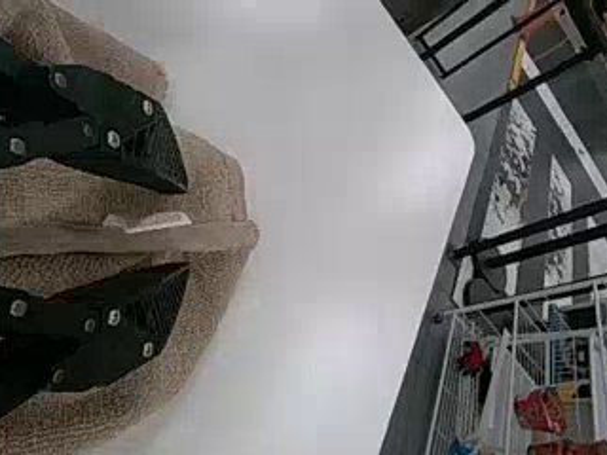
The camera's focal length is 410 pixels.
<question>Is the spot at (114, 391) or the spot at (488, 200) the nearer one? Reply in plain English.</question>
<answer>Measured from the camera, the closer of the spot at (114, 391) and the spot at (488, 200) is the spot at (114, 391).</answer>
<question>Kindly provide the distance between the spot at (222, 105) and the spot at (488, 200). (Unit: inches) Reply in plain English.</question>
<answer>In the real scene, the spot at (222, 105) and the spot at (488, 200) are separated by 100.4 inches, point to point.</answer>
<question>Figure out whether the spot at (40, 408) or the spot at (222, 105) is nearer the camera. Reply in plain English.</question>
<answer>Measured from the camera, the closer of the spot at (222, 105) and the spot at (40, 408) is the spot at (40, 408).</answer>
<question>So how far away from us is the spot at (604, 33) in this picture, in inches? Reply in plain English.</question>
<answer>The spot at (604, 33) has a depth from the camera of 49.7 inches.</answer>
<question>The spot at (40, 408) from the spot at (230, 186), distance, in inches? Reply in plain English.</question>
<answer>The actual distance between the spot at (40, 408) and the spot at (230, 186) is close to 6.3 inches.</answer>
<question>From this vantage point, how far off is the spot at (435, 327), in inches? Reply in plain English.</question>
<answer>The spot at (435, 327) is at a depth of 69.1 inches.</answer>
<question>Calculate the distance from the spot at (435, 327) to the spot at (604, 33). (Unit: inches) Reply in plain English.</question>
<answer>The straight-line distance between the spot at (435, 327) and the spot at (604, 33) is 48.9 inches.</answer>
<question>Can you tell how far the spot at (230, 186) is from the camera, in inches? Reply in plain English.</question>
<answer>In camera coordinates, the spot at (230, 186) has a depth of 11.2 inches.</answer>
